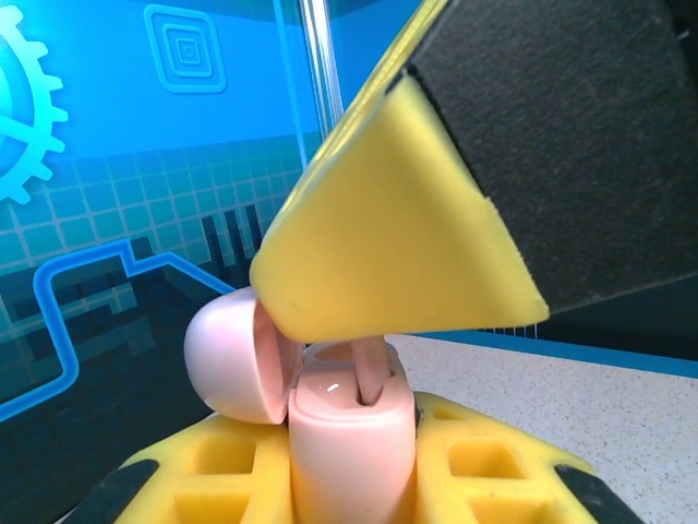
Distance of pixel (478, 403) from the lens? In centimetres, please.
58.0 centimetres
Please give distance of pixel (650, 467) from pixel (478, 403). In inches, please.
7.8 inches
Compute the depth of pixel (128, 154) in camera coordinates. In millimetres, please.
556 millimetres
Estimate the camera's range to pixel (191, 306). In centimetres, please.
63.4 centimetres
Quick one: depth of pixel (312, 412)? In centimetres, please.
6.1 centimetres
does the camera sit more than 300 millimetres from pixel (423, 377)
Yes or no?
yes
